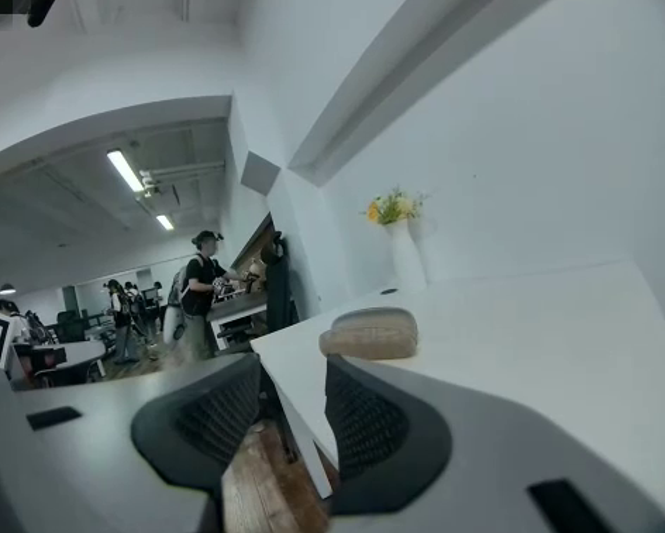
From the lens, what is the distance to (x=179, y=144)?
2.405 metres

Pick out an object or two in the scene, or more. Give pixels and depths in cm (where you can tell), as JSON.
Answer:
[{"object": "table", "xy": [520, 332]}, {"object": "case", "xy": [369, 334], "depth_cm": 35.3}]

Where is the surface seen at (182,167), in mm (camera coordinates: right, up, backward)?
(-2328, 1574, -2615)

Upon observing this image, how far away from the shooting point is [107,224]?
313.2 centimetres

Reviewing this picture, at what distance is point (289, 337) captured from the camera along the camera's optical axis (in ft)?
1.977

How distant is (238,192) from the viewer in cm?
250.1

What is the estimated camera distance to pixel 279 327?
1.124 metres

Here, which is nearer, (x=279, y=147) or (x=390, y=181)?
(x=390, y=181)

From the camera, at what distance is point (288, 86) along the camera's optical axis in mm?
824

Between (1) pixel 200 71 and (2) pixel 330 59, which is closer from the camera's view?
(2) pixel 330 59

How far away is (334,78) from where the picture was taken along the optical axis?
59.1 cm

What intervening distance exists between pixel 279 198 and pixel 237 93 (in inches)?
28.47

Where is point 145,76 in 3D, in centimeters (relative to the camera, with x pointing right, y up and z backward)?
(-116.3, 125.0, -73.6)

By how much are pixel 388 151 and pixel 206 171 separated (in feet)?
11.256

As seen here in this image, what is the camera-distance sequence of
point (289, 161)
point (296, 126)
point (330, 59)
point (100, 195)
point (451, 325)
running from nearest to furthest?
1. point (451, 325)
2. point (330, 59)
3. point (296, 126)
4. point (289, 161)
5. point (100, 195)

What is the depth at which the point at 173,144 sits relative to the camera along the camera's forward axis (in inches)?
92.31

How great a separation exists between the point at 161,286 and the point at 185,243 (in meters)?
1.157

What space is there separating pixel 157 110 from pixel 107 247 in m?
4.497
